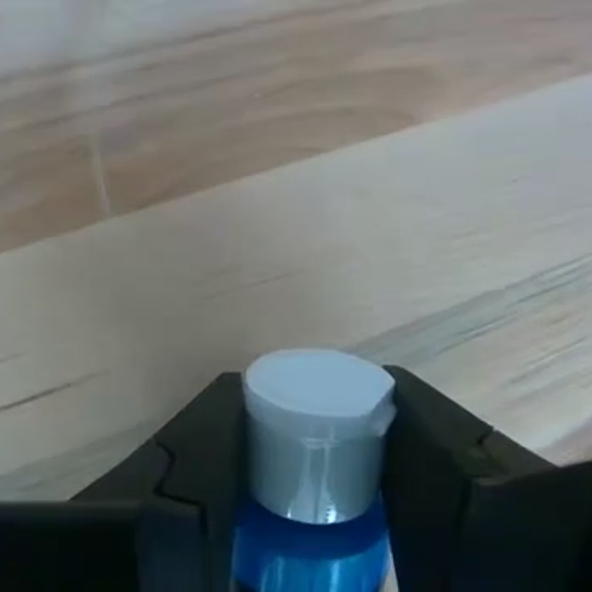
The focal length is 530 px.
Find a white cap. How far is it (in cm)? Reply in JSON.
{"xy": [319, 410], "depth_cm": 9.2}
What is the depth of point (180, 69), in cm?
10.5
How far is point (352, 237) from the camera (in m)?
0.122
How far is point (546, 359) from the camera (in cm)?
14.4
